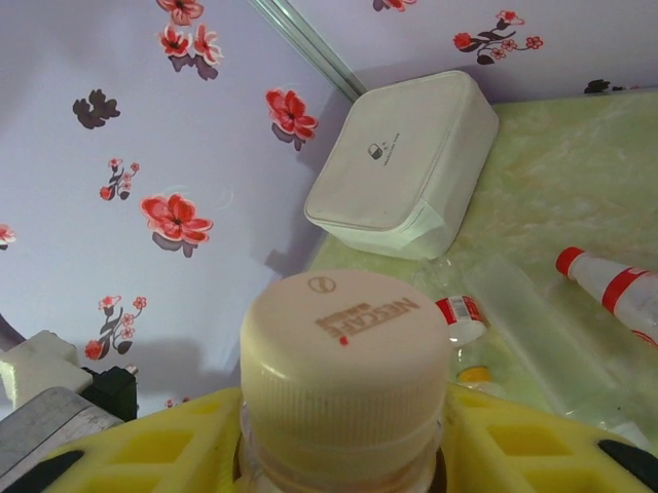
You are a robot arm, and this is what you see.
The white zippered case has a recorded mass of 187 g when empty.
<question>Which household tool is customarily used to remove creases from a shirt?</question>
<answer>A clothes iron</answer>
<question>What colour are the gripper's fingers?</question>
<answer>The gripper's fingers are yellow.</answer>
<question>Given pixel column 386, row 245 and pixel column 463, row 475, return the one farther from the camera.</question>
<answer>Pixel column 386, row 245.</answer>
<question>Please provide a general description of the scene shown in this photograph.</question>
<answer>A yellow gripper holds a bottle with a pale cap close to the camera, above a green marbled surface. A white zippered case and several other bottles lie on the surface beyond it. The walls behind are covered in a pale floral pattern.</answer>
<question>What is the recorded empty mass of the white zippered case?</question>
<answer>187 g</answer>
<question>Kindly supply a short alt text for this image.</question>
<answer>Robotic gripper holding a capped bottle near a tabletop</answer>
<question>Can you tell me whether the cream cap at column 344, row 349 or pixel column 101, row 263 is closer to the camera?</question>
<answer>The cream cap at column 344, row 349.</answer>
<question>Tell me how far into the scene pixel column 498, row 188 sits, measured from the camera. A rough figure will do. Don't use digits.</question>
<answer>Five hundred twenty-seven millimetres.</answer>
